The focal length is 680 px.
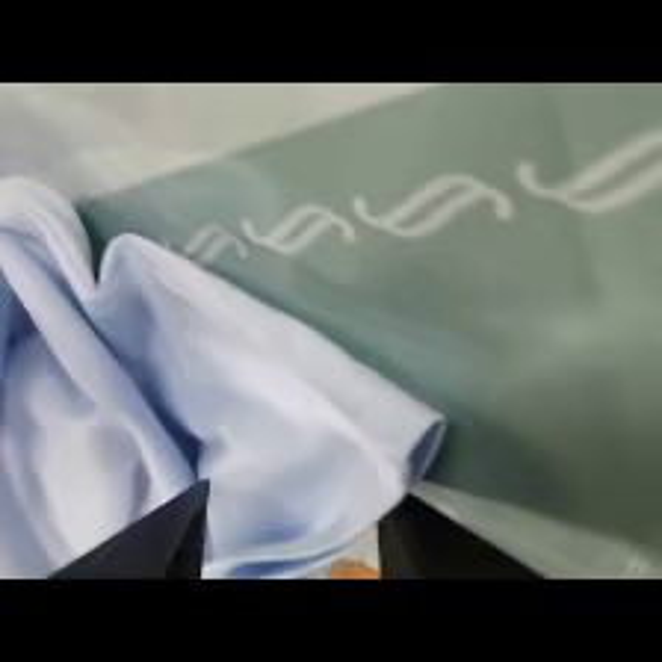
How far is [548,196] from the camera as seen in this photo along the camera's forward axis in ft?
0.37

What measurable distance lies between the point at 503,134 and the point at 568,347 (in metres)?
0.04

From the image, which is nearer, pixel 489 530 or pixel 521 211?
pixel 521 211

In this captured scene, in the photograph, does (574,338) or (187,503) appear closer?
(574,338)

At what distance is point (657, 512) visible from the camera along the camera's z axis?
0.13 meters

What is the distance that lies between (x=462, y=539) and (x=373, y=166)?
0.269 feet

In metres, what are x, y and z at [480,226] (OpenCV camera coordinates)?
(0.035, -0.026, 0.124)

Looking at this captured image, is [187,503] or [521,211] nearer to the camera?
[521,211]

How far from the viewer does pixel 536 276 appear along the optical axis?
12.2cm

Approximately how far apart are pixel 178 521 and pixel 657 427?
0.10m

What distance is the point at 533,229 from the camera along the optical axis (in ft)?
0.38

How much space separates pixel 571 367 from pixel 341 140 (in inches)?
2.47

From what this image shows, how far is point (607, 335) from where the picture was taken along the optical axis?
119 millimetres

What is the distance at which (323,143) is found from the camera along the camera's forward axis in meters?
0.14

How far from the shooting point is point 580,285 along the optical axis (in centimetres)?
11.7

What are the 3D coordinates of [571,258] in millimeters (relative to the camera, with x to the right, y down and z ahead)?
(48, -19, 116)

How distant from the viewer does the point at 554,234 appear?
0.378ft

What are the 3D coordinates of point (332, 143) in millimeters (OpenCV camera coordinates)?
(9, -45, 137)

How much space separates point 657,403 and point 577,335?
1.7 centimetres

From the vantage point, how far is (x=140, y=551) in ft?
0.47

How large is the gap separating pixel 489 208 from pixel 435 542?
73 mm
